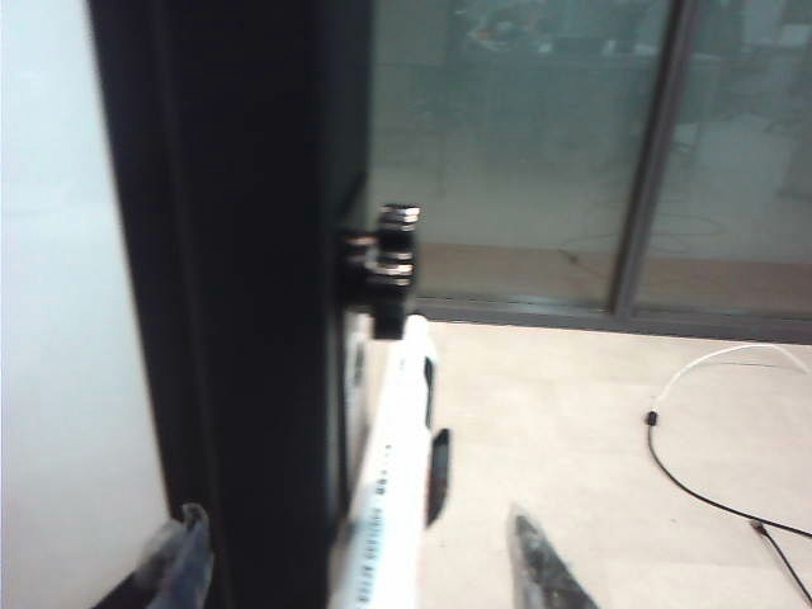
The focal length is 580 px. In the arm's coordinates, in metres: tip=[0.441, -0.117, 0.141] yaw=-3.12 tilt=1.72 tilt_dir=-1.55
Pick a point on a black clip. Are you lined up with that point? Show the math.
Black clip: at (387, 267)
Where the gripper would land, going straight down: (359, 527)
Gap right in the image ≈ 0.002 m
Gap up in the image ≈ 0.009 m
Image right, in the arm's axes = (cos(yaw), sin(yaw)) = (cos(-3.12), sin(-3.12)) = (-1.000, -0.022)
Image up, in the arm's axes = (-sin(yaw), cos(yaw)) = (0.022, -1.000)
Move = gap right × image right + gap up × image up = 0.002 × (-1.000, -0.022) + 0.009 × (0.022, -1.000) = (-0.002, -0.009) m
Target = tip + move = (0.441, -0.117) + (-0.002, -0.009) = (0.439, -0.126) m
Length of the move = √((-0.002)² + (-0.009)²) = 0.009 m
Lined up (within 0.02 m)? 0.009 < 0.02, so yes
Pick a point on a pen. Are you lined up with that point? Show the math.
Pen: at (393, 470)
Where the gripper would land, going straight down: (359, 527)
Gap right in the image ≈ 0.004 m
Gap up in the image ≈ 0.015 m
Image right, in the arm's axes = (cos(yaw), sin(yaw)) = (cos(-3.12), sin(-3.12)) = (-1.000, -0.022)
Image up, in the arm's axes = (-sin(yaw), cos(yaw)) = (0.022, -1.000)
Move = gap right × image right + gap up × image up = 0.004 × (-1.000, -0.022) + 0.015 × (0.022, -1.000) = (-0.004, -0.015) m
Target = tip + move = (0.441, -0.117) + (-0.004, -0.015) = (0.437, -0.132) m
Length of the move = √((-0.004)² + (-0.015)²) = 0.016 m
Lined up (within 0.02 m)? 0.016 < 0.02, so yes
